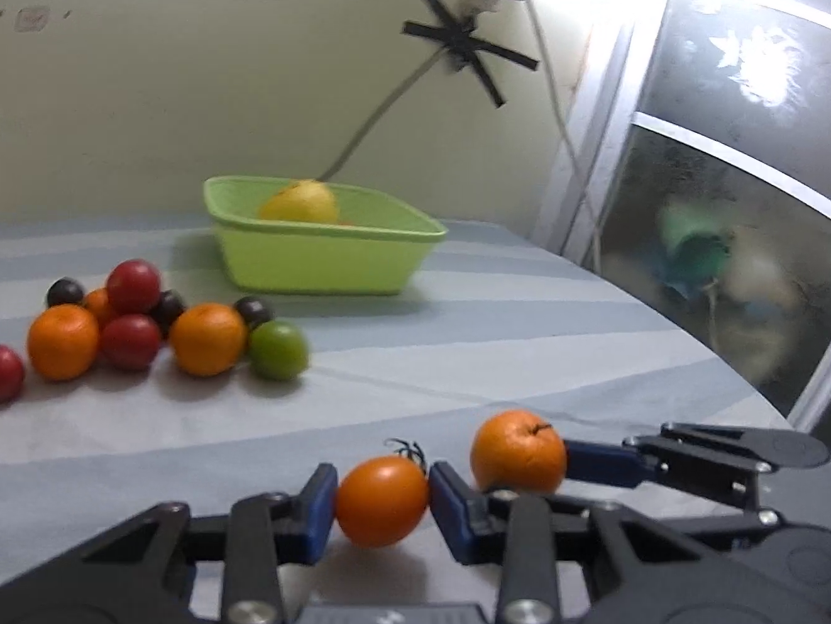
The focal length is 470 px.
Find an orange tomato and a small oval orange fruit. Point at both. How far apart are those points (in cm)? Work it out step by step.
Orange tomato: at (384, 497), depth ≈ 13.7 cm
Small oval orange fruit: at (63, 338), depth ≈ 17.6 cm
Difference across the image ≈ 15.6 cm
Depth difference = 17.6 - 13.7 = 3.9 cm
Distance = √(difference across the image² + depth difference²) = √(15.6² + 3.9²) = 16.1 cm
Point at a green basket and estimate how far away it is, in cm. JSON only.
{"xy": [373, 255], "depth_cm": 30.9}
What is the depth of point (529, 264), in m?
0.529
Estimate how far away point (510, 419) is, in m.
0.181
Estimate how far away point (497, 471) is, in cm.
17.3
